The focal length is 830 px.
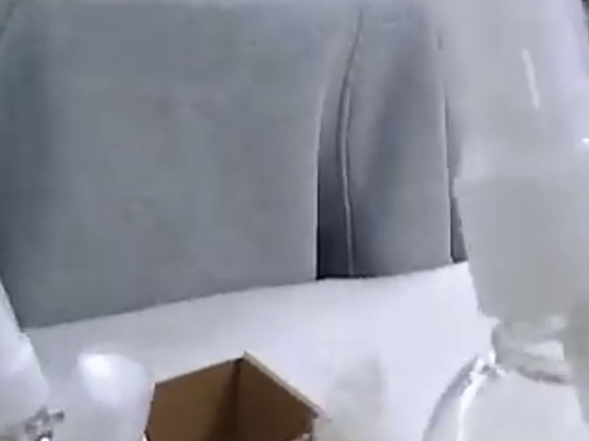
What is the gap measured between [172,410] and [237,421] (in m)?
0.035

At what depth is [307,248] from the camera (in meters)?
0.595

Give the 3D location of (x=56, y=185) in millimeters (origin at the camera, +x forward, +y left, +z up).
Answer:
(515, 139, 20)

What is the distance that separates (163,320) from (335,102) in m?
0.182

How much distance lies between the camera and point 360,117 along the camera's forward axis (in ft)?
1.929

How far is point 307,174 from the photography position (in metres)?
0.565

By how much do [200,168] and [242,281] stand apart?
9.4 centimetres

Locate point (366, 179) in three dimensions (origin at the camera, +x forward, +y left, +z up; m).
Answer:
(0.620, -0.053, 0.030)

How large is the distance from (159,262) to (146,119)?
0.102 metres

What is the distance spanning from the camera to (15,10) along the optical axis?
1.518 ft

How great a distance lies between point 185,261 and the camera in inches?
22.32

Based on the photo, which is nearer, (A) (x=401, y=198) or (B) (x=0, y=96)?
(B) (x=0, y=96)

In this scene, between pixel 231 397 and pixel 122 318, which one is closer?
pixel 231 397

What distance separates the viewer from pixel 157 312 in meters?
0.562

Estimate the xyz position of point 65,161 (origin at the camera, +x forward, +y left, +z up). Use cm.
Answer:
(50.8, 13.1, 3.3)

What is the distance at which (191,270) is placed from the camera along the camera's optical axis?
0.571 meters

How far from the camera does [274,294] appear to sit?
0.586 metres

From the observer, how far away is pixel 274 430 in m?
0.402

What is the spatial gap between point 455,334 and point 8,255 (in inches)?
11.01

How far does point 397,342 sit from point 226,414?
0.146 metres
